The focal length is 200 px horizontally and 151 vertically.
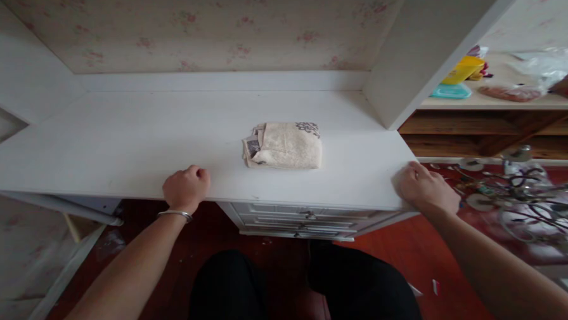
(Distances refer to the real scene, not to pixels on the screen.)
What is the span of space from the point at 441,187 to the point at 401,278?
0.39 meters

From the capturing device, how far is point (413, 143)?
1.52 meters

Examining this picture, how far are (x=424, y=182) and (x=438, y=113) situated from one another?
0.97 meters

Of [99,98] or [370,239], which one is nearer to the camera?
[99,98]

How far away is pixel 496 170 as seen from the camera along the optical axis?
4.892 ft

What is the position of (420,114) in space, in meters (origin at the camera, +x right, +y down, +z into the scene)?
(0.706, -0.322, 1.094)

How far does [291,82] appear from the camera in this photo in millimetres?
718

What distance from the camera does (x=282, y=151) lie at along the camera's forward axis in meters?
0.48

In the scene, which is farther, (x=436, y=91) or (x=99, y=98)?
(x=436, y=91)

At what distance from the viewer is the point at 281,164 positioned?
464 millimetres

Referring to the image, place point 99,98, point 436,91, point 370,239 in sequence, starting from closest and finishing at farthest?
point 99,98
point 436,91
point 370,239

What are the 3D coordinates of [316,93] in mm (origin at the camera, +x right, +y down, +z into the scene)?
(127, -343, 751)

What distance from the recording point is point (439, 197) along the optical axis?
430 mm

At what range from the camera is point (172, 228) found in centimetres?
33.3

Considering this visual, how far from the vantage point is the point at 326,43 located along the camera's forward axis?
1.971 feet

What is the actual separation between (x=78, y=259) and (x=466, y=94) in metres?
2.20

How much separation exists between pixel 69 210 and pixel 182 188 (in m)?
1.00

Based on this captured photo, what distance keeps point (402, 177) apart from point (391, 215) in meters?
0.15

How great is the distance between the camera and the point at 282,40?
1.881ft

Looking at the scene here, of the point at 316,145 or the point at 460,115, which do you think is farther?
the point at 460,115

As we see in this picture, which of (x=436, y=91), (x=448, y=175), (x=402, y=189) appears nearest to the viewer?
(x=402, y=189)

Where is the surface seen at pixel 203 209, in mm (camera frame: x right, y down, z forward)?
(-422, 333, 1036)

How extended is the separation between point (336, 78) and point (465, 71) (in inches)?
24.75
